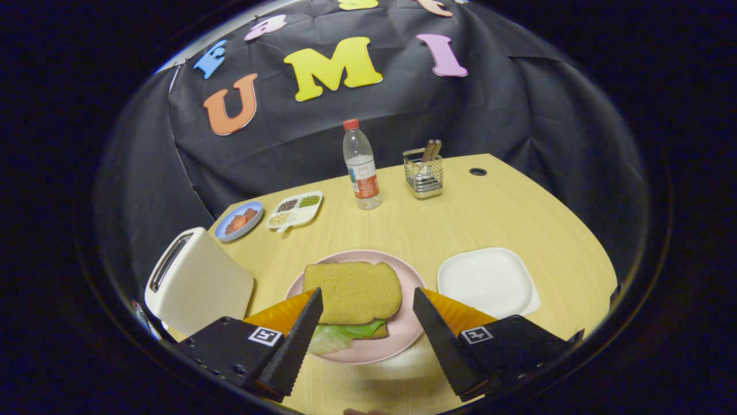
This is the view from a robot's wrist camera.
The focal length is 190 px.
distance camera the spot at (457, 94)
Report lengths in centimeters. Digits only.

56.9

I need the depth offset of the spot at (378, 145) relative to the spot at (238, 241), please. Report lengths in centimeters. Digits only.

30.0

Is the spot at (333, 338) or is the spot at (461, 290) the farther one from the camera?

spot at (461, 290)

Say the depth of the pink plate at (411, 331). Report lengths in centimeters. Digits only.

17.9

